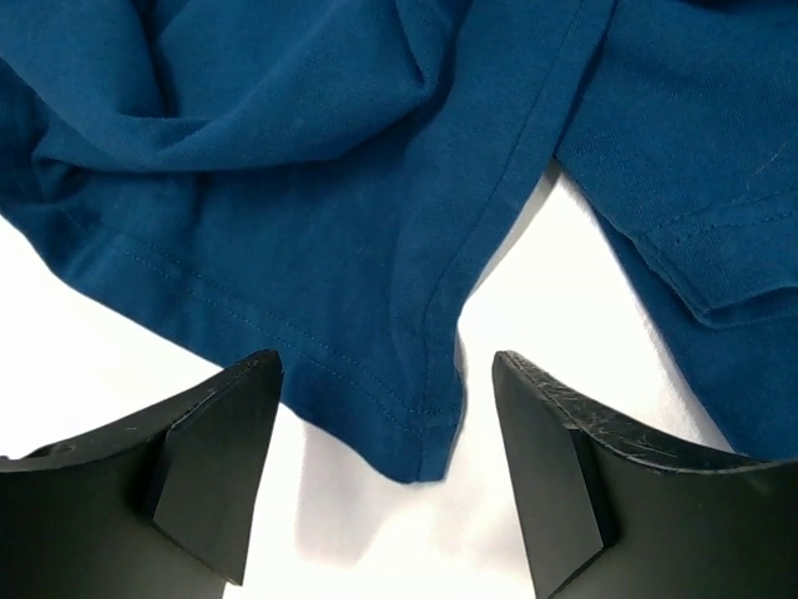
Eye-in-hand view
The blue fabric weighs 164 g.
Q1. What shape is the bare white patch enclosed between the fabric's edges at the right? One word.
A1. Triangular

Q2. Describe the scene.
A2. A piece of blue fabric with stitched hems lies loosely folded on a plain white surface. Two dark gripper fingers reach in from the bottom corners, on either side of a pointed corner of the cloth.

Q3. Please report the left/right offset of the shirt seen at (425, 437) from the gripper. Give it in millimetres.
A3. 13 mm to the right

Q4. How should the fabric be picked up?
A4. Pinch the hemmed corner and lift gently.

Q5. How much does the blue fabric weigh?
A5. The blue fabric weighs 164 g.

